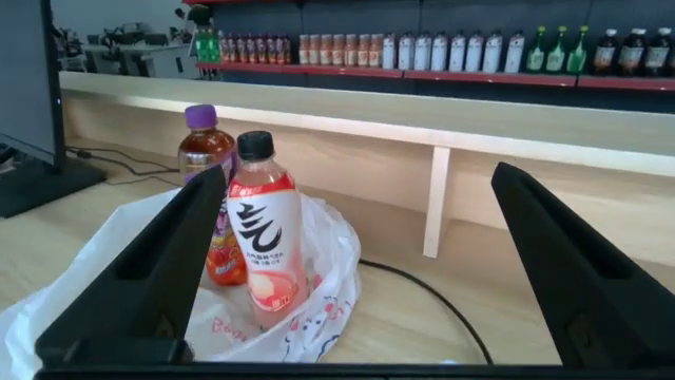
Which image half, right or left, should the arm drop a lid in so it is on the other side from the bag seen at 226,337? right
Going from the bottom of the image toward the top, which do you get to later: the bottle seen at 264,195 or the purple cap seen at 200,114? the purple cap
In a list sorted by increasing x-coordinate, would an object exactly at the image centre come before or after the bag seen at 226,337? after
